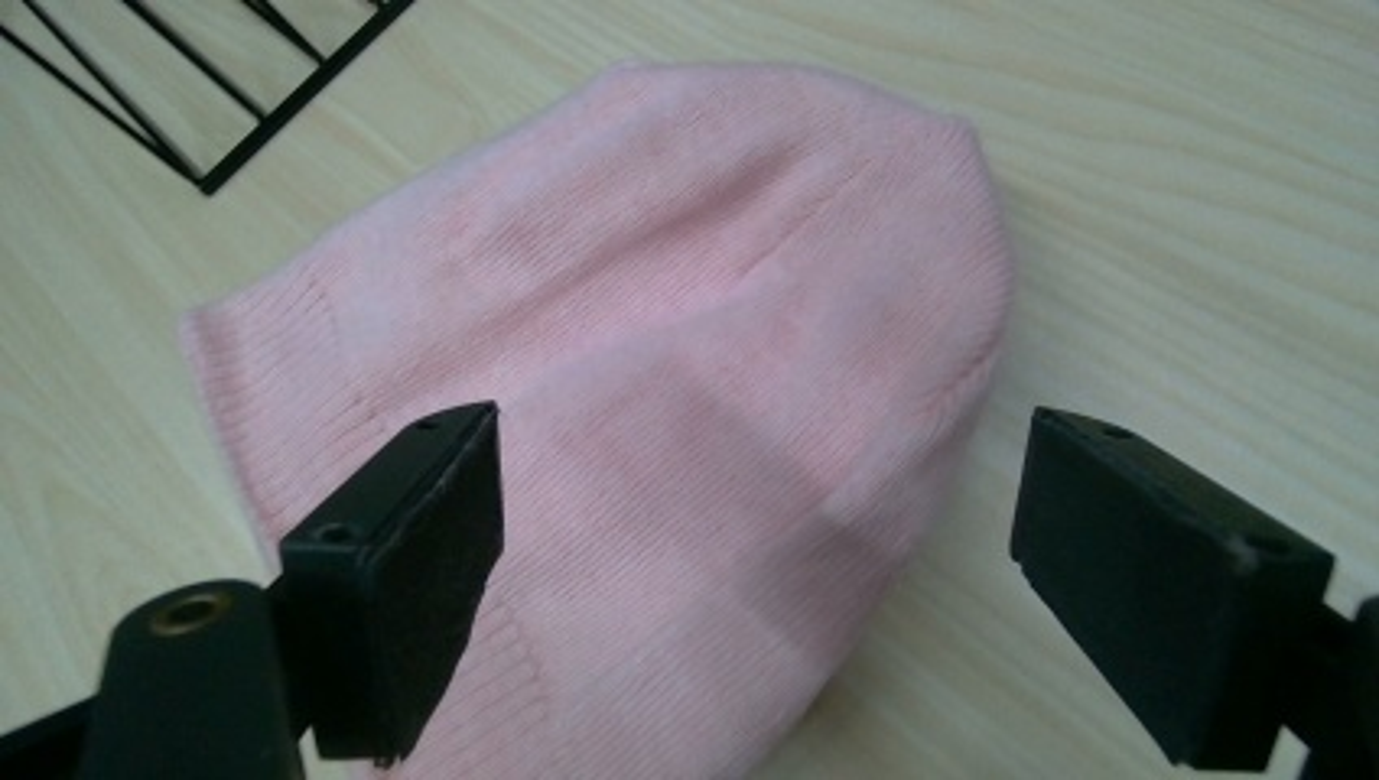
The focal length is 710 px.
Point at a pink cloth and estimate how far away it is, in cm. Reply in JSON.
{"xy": [697, 271], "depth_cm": 18.3}
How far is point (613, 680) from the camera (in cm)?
15.3
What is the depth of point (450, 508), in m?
0.080
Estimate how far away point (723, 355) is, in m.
0.166
